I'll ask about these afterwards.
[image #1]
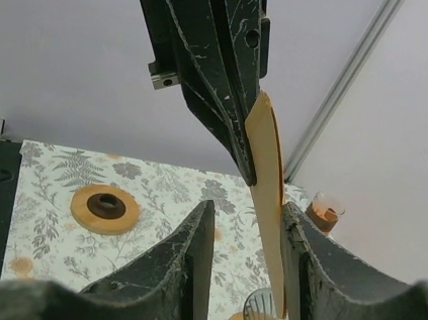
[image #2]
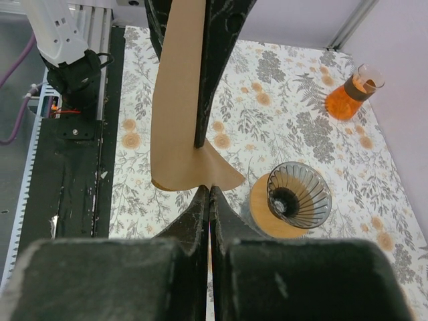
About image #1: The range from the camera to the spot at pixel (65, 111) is 87.2 cm.
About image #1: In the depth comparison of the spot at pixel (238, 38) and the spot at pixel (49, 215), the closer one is the spot at pixel (238, 38).
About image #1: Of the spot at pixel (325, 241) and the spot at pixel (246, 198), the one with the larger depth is the spot at pixel (246, 198).
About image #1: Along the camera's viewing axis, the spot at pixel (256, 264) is 78.0 cm out.
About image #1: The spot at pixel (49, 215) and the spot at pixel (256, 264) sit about 38.7 cm from each other.
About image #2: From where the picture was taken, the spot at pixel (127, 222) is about 49.0 cm away.
